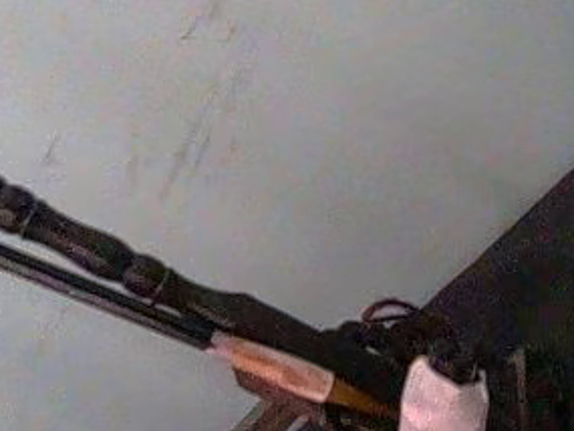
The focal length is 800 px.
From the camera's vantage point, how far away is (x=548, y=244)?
0.353 m

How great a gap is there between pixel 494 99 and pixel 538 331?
0.108m

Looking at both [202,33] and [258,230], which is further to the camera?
[258,230]

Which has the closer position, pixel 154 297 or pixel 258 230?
pixel 154 297

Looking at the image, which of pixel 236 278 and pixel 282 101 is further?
pixel 236 278

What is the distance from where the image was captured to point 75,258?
23.0 cm

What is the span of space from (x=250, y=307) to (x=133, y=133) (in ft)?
0.636

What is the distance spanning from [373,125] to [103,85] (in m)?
0.132

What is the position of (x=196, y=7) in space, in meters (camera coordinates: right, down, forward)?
(-0.039, -0.092, 0.358)

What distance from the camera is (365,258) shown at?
1.450ft

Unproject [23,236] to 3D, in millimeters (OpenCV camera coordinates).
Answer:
(-73, 6, 227)

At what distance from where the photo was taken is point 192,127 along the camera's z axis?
1.320 feet

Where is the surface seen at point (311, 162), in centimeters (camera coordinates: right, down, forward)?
(1.3, -2.7, 40.3)

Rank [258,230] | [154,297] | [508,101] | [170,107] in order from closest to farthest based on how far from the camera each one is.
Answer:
[154,297] < [508,101] < [170,107] < [258,230]

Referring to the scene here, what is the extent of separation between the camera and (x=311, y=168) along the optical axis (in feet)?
1.332

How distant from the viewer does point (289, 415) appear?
260 mm

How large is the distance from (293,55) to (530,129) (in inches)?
4.58

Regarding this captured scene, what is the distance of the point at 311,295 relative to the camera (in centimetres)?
46.8

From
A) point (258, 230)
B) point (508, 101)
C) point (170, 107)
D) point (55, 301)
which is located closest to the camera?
point (508, 101)

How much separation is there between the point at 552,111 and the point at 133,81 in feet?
0.652

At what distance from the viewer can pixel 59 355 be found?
21.59 inches

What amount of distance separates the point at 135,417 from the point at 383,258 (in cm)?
25.2

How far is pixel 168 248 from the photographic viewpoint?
1.512ft
